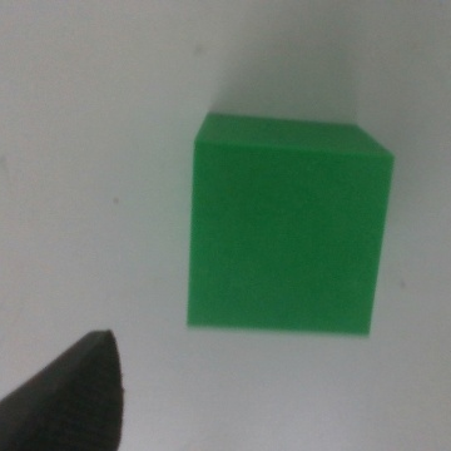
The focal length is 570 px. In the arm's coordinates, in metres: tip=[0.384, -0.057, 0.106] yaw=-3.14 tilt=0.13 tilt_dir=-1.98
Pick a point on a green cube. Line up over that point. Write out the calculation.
Green cube: pixel (292, 176)
Spot straight below the gripper: (292, 308)
Offset right in the picture ≈ 0.002 m
Offset up in the picture ≈ 0.036 m
Picture right, in the arm's axes = (cos(yaw), sin(yaw)) = (cos(-3.14), sin(-3.14)) = (-1.000, -0.002)
Picture up, in the arm's axes = (-sin(yaw), cos(yaw)) = (0.002, -1.000)
Move = offset right × picture right + offset up × picture up = 0.002 × (-1.000, -0.002) + 0.036 × (0.002, -1.000) = (-0.002, -0.036) m
New position = tip + move = (0.384, -0.057) + (-0.002, -0.036) = (0.382, -0.093) m
Distance to move = √((-0.002)² + (-0.036)²) = 0.036 m
Already lined up (within 0.02 m)? 0.036 ≥ 0.02, so no
